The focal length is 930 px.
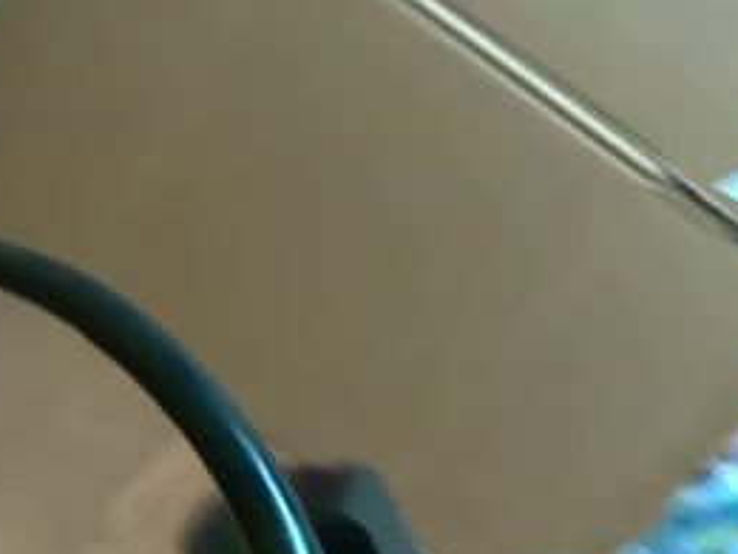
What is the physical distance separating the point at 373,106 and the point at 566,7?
0.182 meters

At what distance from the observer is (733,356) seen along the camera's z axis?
33.42 inches

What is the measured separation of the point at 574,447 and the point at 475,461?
0.098 metres

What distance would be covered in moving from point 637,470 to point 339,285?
13.48 inches

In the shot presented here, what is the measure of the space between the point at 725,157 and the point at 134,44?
528 millimetres

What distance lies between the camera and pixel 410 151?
0.836m

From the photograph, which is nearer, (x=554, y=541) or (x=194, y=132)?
(x=194, y=132)

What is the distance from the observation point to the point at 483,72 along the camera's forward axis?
0.810 metres

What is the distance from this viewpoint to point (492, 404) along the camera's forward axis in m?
0.891

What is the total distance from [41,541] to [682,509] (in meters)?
0.607

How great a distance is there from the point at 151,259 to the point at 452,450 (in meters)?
0.349

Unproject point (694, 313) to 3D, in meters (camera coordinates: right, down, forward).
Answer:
(0.297, 0.035, 0.843)

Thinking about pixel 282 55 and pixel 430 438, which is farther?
pixel 430 438

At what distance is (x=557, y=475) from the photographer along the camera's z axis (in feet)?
2.961

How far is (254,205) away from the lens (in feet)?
2.849

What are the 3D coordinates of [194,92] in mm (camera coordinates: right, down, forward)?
(-157, -165, 848)

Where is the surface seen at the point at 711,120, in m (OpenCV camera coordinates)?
(0.291, -0.132, 0.796)

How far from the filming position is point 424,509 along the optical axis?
3.061 ft

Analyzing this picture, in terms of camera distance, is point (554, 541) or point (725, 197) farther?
point (554, 541)

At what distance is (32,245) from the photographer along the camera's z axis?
2.986 ft

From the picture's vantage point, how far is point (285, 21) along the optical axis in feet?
2.690
